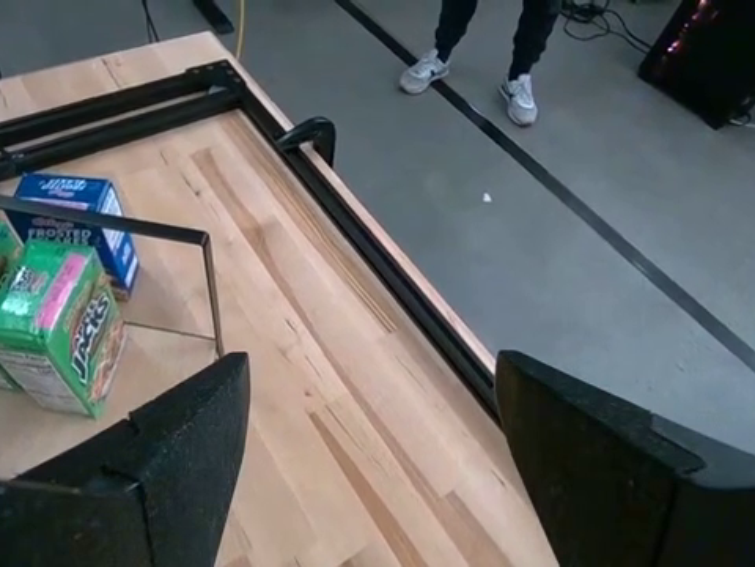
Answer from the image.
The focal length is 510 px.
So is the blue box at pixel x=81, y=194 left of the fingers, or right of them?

Left

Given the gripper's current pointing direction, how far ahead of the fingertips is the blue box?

31.1 cm

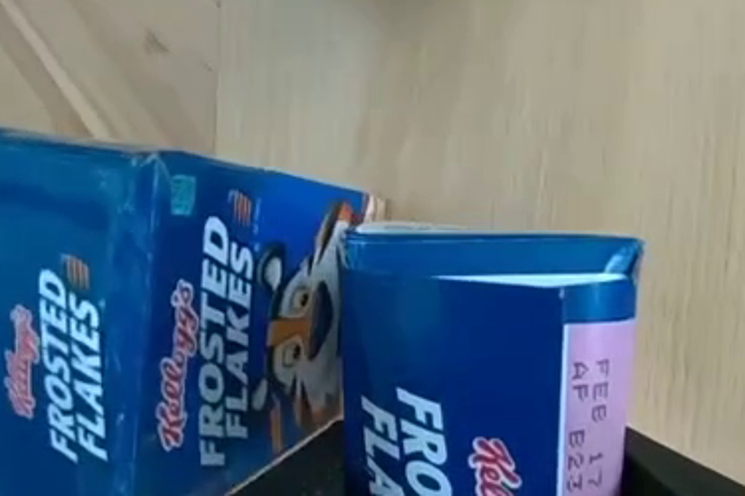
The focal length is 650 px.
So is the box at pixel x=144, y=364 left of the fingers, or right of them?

Left

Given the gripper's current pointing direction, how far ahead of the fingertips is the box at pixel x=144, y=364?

0.7 cm

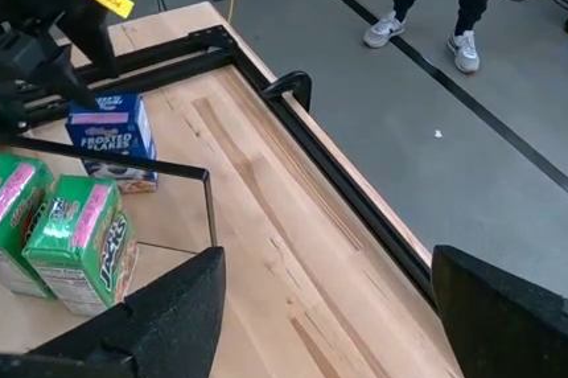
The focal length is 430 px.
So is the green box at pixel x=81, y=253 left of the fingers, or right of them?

Left

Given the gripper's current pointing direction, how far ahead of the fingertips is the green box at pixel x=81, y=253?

16.7 cm

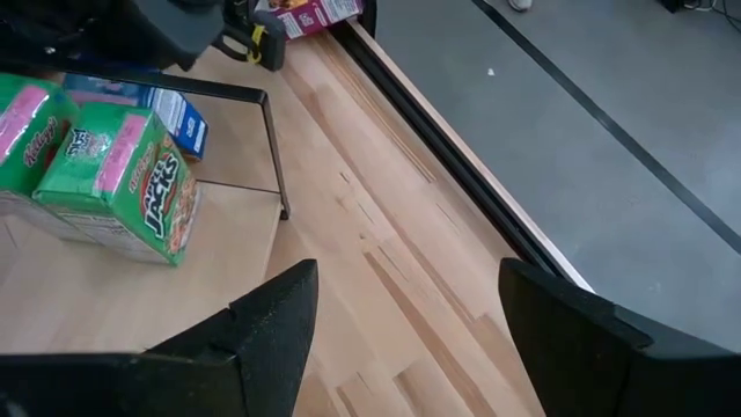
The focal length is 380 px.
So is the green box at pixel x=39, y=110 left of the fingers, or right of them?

Left

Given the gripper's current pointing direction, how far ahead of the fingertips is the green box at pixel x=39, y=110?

14.3 cm

